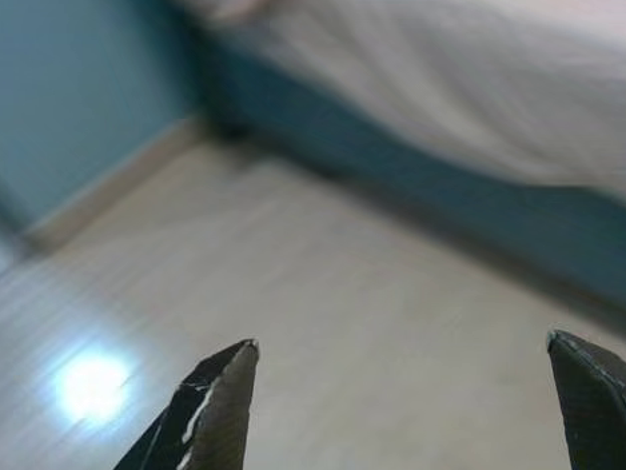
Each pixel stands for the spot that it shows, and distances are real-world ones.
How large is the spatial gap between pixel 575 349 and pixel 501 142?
0.638 m

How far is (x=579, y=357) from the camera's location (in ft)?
0.307

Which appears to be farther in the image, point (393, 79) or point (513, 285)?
point (513, 285)

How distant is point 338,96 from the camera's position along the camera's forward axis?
35.12 inches

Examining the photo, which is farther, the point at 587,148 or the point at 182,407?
the point at 587,148

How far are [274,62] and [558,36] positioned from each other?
1.620 ft

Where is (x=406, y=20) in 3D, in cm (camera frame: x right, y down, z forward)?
(12.0, -27.2, 70.9)

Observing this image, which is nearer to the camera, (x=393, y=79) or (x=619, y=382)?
(x=619, y=382)

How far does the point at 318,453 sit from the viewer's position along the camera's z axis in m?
0.796

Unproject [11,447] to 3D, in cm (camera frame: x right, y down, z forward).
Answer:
(-47.3, 33.7, 89.1)

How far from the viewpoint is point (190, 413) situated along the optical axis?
3.27 inches

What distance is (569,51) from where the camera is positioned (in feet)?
1.883

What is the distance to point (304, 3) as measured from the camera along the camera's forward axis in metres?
0.829

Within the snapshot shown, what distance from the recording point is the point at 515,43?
0.613 metres

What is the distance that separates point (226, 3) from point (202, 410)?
0.808m

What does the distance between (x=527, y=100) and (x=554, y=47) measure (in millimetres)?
67

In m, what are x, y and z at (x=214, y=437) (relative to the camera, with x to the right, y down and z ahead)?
(-0.015, 0.032, 0.086)

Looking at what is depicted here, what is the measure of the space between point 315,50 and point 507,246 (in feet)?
1.377

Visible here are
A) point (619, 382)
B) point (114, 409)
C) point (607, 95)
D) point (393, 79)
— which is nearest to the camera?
point (619, 382)

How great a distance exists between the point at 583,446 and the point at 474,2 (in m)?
0.634

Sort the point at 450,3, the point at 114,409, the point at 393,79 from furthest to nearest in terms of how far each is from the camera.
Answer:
1. the point at 114,409
2. the point at 393,79
3. the point at 450,3

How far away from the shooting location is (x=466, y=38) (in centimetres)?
65.5

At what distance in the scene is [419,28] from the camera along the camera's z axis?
0.698 metres
